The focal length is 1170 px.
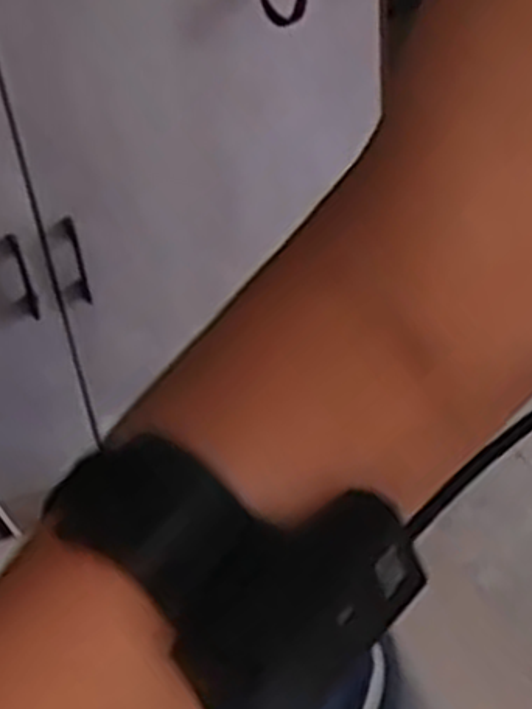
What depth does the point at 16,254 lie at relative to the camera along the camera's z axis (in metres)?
1.399

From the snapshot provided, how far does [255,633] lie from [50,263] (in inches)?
46.31

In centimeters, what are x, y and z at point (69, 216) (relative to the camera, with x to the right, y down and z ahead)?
(-22.2, -15.6, 138.1)

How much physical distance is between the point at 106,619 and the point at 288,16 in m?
1.094

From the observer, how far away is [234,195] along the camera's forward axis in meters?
1.533

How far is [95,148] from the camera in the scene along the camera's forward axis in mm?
1349

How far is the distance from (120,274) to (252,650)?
122.7 cm

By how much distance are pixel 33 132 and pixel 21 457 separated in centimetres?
53.2

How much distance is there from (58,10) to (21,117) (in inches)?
4.73

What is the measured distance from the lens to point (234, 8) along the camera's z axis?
4.252ft

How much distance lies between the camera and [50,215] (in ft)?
4.519

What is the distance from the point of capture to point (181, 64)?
4.212 feet

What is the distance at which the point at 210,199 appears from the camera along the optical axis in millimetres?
1506

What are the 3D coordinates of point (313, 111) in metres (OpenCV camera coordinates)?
(0.063, -0.310, 1.515)

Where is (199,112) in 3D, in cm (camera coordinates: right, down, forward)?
(-7.4, -28.0, 139.4)

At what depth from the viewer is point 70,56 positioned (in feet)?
4.148

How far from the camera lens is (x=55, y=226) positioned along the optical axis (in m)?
1.385
